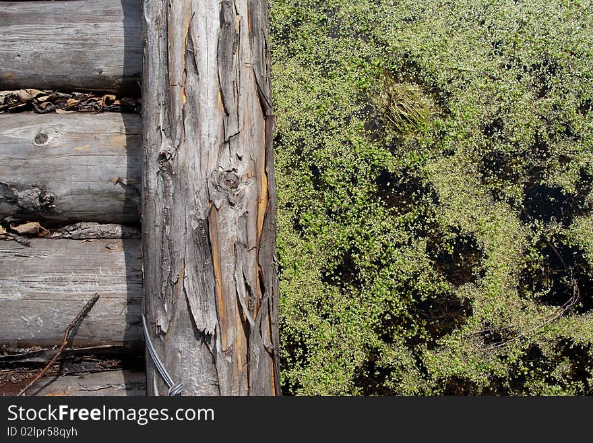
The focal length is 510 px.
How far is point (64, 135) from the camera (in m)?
0.719
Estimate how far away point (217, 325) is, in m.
0.594
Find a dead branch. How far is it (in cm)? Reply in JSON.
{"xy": [64, 342], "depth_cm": 69.6}
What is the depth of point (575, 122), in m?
0.893
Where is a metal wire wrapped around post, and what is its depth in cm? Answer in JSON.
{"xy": [159, 365], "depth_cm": 60.9}
